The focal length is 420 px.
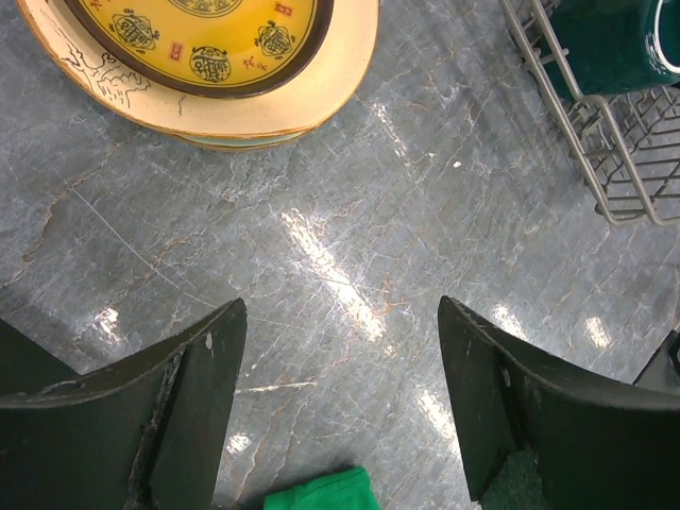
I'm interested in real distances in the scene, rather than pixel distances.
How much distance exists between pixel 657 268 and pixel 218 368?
552mm

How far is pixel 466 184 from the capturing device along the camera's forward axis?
0.357m

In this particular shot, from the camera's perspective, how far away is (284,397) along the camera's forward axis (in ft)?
0.984

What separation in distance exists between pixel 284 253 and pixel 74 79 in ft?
0.501

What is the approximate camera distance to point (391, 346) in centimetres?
33.6

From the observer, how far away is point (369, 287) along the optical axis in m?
0.323

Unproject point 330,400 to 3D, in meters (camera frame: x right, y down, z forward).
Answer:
(-0.012, 0.109, 0.316)

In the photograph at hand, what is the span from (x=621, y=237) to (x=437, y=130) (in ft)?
0.887

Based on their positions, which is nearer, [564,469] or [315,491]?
[564,469]

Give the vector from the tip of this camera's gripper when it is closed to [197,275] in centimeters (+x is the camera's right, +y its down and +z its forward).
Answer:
(-9.4, -0.6, 11.9)

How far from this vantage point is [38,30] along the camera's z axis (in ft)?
0.633

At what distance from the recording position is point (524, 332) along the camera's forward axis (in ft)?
1.316

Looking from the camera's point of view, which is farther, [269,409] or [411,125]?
[411,125]

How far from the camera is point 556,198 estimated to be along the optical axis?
407 millimetres

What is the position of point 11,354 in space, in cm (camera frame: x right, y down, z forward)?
(-16.4, 4.8, 20.2)

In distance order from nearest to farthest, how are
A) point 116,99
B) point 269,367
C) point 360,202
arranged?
point 116,99 < point 269,367 < point 360,202

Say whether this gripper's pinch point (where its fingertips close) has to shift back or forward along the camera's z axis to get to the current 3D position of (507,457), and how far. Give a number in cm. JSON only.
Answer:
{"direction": "back", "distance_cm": 6.4}

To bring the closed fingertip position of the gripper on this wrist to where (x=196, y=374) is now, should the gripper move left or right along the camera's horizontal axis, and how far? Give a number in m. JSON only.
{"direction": "left", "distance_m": 0.035}

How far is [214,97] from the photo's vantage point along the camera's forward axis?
0.230 m

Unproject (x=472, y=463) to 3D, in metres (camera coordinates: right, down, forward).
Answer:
(0.034, 0.055, 0.111)

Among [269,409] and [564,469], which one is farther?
[269,409]

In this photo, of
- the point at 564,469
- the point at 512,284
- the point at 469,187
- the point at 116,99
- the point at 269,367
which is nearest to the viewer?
the point at 564,469

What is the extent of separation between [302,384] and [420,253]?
0.454 feet

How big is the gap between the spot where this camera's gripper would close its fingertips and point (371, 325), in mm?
182

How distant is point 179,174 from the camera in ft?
0.849

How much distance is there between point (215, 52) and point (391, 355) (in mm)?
248

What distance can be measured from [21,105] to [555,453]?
0.284 m
